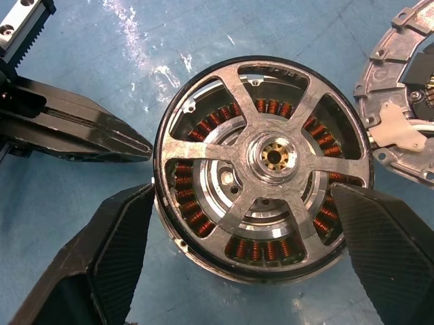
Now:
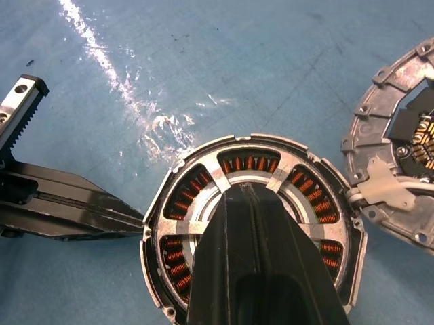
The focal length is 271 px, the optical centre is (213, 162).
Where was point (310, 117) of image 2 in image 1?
[329, 67]
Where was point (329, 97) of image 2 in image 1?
[350, 49]
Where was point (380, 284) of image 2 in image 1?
hidden
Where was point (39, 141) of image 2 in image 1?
[49, 66]
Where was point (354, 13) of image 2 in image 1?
out of view
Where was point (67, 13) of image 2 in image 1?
out of view
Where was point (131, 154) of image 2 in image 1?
[143, 88]
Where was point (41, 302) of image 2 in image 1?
[50, 218]
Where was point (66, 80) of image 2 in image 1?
[77, 6]
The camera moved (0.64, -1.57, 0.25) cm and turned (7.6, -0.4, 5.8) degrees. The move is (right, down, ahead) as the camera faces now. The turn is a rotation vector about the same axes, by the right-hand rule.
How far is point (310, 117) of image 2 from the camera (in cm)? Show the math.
Match in image 1: (329, 67)
Lens distortion: small
Without the rotation = (329, 67) rotated by (-7.6, 0.4, -5.8) degrees = (319, 95)
Shift in y = 95 − 117 = -22 px
Pixels from centre = 95 − 162 = -67 px
Depth = (focal length × move down − pixels from centre × move ahead) ÷ shift = (271 × (-1.57) − (-67) × 0.25) ÷ (-22) = (-425.47 − (-16.75)) ÷ (-22) = -408.72 ÷ (-22) = 18.6 cm
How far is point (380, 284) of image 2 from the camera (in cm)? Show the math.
Match in image 1: hidden, so can't triangulate
Estimated depth ≈ 12.6 cm
